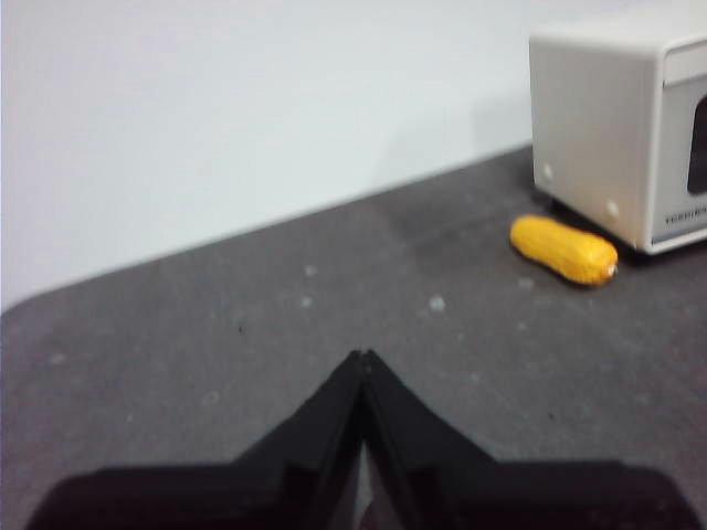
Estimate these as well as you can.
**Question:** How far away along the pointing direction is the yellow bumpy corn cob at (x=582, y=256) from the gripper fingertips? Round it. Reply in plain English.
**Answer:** The gripper's remaining advance to be level with the yellow bumpy corn cob at (x=582, y=256) is 33 cm.

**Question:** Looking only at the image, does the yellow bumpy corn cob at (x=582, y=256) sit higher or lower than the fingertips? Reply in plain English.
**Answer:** The yellow bumpy corn cob at (x=582, y=256) is higher in the image.

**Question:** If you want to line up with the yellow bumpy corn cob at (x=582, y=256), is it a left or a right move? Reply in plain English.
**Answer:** Relative to the gripper, the yellow bumpy corn cob at (x=582, y=256) is on the right.

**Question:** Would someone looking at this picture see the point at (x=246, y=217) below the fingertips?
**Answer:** No.

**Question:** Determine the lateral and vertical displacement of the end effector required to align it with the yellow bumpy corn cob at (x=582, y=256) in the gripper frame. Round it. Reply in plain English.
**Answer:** The in-plane displacement from the gripper axis to the yellow bumpy corn cob at (x=582, y=256) amounts to 20 cm right and 8 cm down.

